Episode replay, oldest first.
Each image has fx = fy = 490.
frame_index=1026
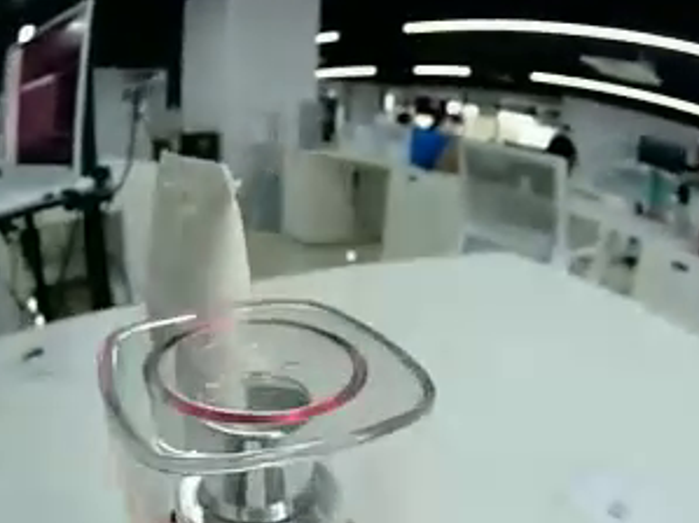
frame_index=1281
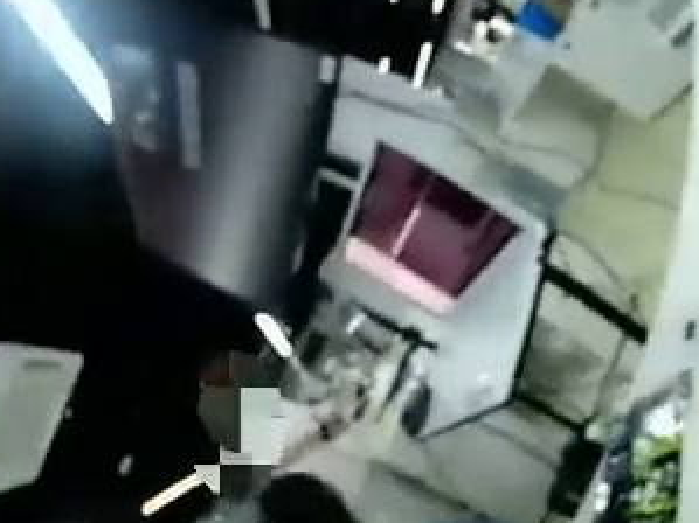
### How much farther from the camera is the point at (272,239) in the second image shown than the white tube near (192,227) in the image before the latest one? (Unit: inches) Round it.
29 inches

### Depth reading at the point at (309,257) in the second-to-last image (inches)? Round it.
133 inches

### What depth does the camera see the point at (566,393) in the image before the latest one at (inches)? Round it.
17 inches

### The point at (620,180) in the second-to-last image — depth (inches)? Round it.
171 inches

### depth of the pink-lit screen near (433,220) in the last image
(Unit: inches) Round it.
28 inches

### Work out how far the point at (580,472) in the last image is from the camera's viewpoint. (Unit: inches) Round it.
59 inches

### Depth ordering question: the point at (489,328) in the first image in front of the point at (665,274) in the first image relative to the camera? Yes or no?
Yes

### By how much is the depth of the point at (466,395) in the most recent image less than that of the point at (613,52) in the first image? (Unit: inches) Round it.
137 inches

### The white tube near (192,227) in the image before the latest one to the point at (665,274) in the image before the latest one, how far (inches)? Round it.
86 inches

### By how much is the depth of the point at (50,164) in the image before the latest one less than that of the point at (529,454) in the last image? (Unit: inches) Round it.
42 inches

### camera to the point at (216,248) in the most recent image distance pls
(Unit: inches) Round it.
36 inches

